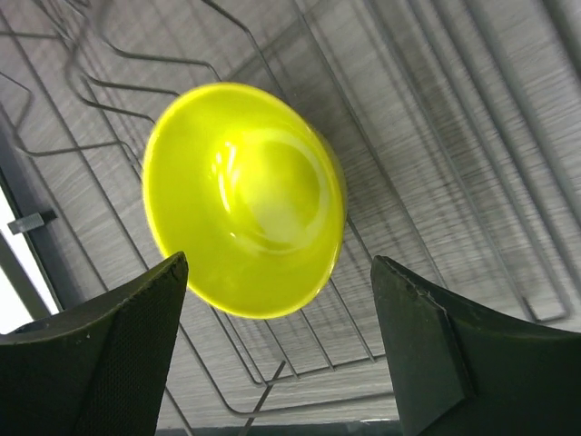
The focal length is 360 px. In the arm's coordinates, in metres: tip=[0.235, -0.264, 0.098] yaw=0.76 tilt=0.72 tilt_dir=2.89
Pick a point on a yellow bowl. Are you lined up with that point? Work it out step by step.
Yellow bowl: pixel (245, 193)
Where the gripper would land if it went straight down: (325, 228)
Error right in the image ≈ -0.055 m
Error up in the image ≈ 0.013 m
Image right, in the arm's axes = (cos(yaw), sin(yaw)) = (cos(0.76), sin(0.76)) = (0.725, 0.689)
Image up, in the arm's axes = (-sin(yaw), cos(yaw)) = (-0.689, 0.725)
Move = error right × image right + error up × image up = -0.055 × (0.725, 0.689) + 0.013 × (-0.689, 0.725) = (-0.049, -0.028) m
Goal = tip + move = (0.235, -0.264) + (-0.049, -0.028) = (0.186, -0.292) m
Distance to move = √((-0.049)² + (-0.028)²) = 0.056 m
Lined up (within 0.02 m)? 0.056 ≥ 0.02, so no
